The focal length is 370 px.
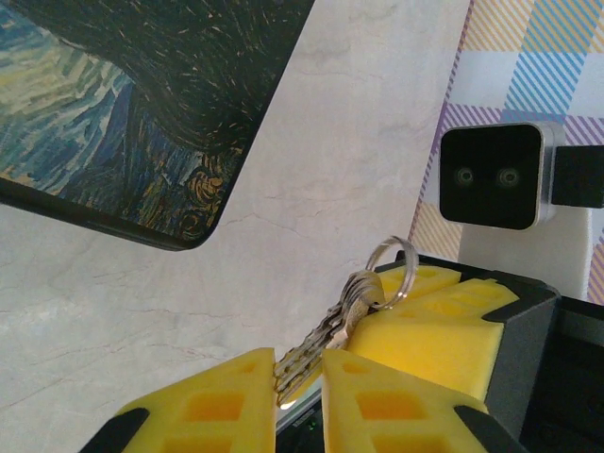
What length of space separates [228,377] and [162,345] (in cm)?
19.4

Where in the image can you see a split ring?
[392,269]

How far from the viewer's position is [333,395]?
0.067 m

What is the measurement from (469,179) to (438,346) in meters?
0.089

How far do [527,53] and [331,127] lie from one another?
445 millimetres

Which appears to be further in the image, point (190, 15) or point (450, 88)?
point (450, 88)

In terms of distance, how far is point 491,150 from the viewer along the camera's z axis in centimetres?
14.9

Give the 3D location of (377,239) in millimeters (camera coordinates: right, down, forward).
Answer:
(110, 16, 508)

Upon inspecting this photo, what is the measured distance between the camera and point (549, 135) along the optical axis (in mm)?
137

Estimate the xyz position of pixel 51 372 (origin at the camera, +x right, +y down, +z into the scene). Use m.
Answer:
(-0.126, 0.074, 0.188)

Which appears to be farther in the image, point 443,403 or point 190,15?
point 190,15

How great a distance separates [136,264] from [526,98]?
24.64 inches

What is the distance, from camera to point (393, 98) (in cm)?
42.5

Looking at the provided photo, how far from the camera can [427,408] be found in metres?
0.063

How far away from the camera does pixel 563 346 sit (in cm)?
13.4

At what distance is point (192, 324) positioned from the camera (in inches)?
10.36

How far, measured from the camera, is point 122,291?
0.684 ft

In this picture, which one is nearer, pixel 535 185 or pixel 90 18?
pixel 90 18

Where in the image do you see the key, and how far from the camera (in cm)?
[316,344], 9.3 cm
